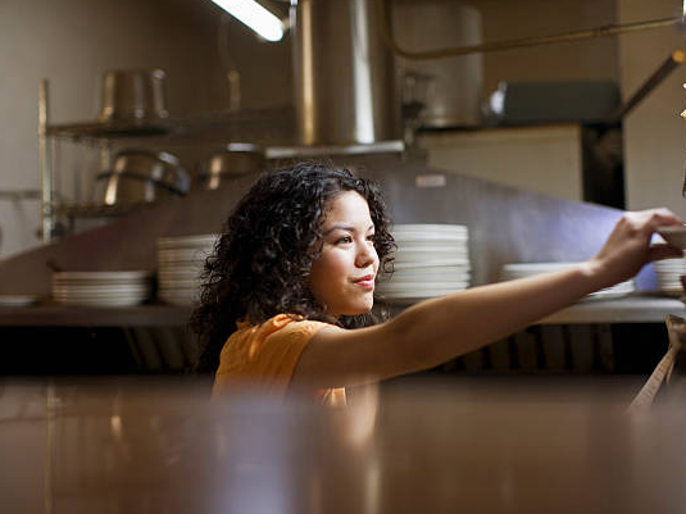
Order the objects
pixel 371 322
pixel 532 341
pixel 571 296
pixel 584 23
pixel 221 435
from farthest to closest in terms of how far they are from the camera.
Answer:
1. pixel 584 23
2. pixel 532 341
3. pixel 371 322
4. pixel 571 296
5. pixel 221 435

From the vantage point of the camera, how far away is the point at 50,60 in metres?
4.64

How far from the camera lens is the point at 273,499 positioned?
0.94 feet

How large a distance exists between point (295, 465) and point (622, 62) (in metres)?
3.54

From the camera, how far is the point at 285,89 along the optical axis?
5741mm

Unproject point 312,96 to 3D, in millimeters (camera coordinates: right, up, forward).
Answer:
(-99, 515, 2617)

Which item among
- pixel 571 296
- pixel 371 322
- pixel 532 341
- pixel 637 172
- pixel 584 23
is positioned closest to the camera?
pixel 571 296

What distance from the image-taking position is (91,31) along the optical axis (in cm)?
494

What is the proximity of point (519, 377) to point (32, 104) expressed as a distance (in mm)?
3491

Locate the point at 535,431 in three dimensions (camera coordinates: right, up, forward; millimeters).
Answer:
(79, -72, 333)

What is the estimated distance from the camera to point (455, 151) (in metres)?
3.68

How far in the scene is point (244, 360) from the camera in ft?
3.37

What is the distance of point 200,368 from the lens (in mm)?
1334

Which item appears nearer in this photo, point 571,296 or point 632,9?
point 571,296

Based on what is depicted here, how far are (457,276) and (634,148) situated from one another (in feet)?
5.81

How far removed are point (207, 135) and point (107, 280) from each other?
220 cm

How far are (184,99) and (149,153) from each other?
2619 mm

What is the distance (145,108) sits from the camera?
3.60 meters

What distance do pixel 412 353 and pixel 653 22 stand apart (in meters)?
1.09

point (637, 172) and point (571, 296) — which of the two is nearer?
point (571, 296)

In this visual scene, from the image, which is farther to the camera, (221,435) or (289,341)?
(289,341)

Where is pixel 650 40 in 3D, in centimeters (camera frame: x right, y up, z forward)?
(131, 92, 345)

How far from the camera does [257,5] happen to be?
6.91 feet
